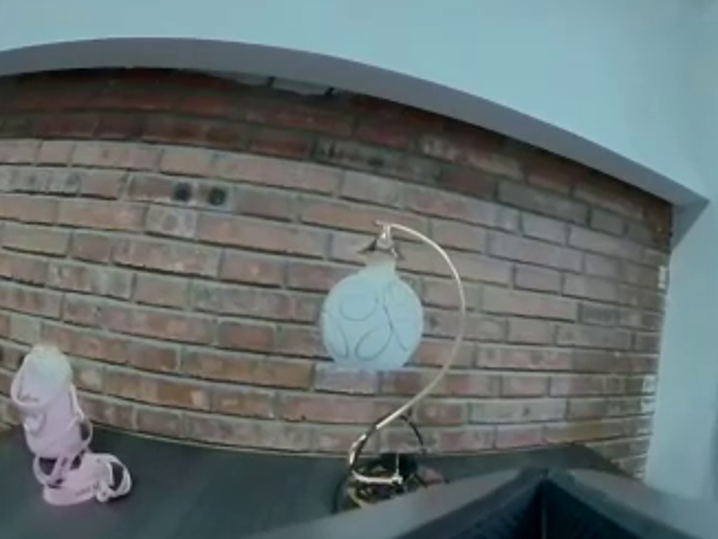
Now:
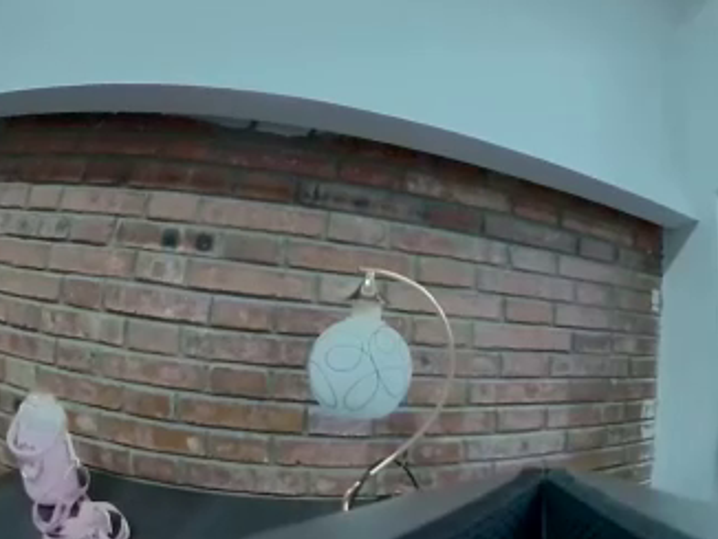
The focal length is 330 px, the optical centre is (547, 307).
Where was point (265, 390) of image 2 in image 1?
[272, 345]
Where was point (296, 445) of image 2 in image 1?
[301, 401]
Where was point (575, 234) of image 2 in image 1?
[587, 205]
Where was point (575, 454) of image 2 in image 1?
[576, 423]
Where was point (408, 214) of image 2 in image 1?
[423, 176]
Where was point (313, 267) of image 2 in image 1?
[326, 223]
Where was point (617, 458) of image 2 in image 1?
[616, 430]
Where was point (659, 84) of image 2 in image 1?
[678, 63]
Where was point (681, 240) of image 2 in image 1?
[691, 219]
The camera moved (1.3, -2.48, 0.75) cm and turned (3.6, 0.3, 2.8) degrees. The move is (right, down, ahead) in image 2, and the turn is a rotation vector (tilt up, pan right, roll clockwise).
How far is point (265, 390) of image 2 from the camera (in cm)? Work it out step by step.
Same point in image 1: (272, 345)
Lens distortion: too large to triangulate
Estimated depth ≈ 45.9 cm
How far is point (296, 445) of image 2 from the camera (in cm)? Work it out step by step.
Same point in image 1: (301, 401)
Lens distortion: too large to triangulate
Estimated depth ≈ 47.5 cm
